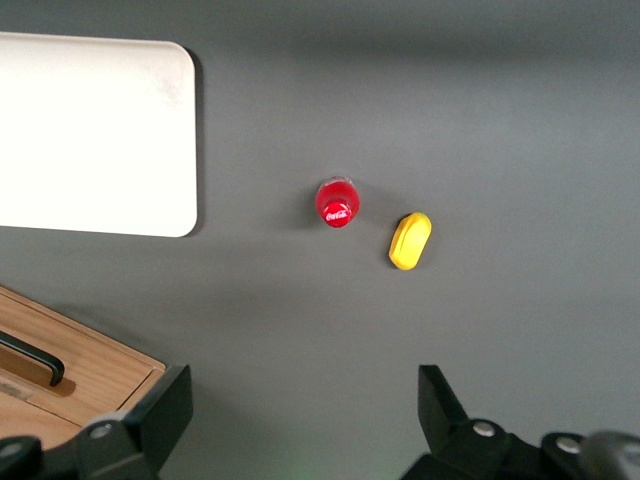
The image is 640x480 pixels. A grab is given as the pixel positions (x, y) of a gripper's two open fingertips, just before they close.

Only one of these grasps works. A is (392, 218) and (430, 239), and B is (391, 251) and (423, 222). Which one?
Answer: A

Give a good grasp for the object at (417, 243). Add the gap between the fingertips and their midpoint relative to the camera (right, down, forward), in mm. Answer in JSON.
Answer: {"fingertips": [[393, 217], [420, 260]], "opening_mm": 76, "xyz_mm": [118, -2, 552]}

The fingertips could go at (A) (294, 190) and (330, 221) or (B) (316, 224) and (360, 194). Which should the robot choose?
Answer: B

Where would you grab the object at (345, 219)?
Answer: [[315, 190], [355, 227]]

